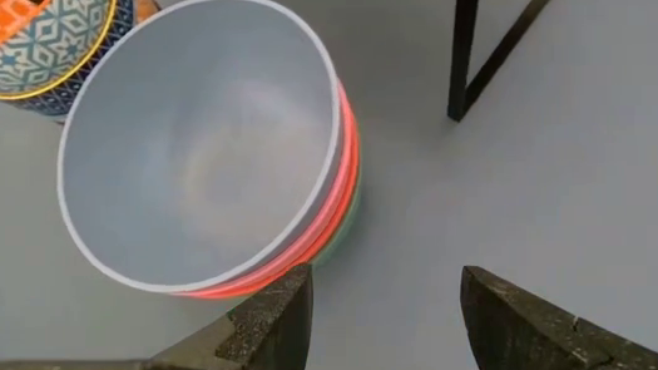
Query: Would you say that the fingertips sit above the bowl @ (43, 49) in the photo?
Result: no
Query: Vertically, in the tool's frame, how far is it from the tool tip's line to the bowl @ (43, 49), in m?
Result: up: 0.063 m
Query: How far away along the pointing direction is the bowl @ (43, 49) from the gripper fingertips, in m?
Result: around 0.147 m
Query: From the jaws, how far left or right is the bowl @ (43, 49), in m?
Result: left: 0.183 m
